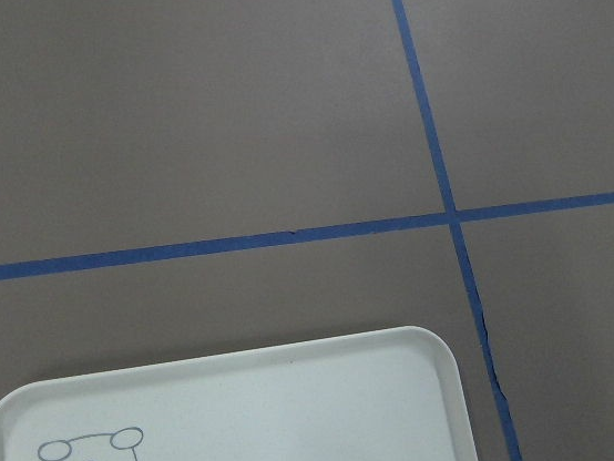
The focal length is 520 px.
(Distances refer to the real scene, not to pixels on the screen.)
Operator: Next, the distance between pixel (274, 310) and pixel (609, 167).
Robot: Around 34 cm
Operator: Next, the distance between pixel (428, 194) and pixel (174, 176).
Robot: Around 20 cm
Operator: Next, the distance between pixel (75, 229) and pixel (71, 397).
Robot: Around 11 cm
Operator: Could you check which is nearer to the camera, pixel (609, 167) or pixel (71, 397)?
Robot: Pixel (71, 397)
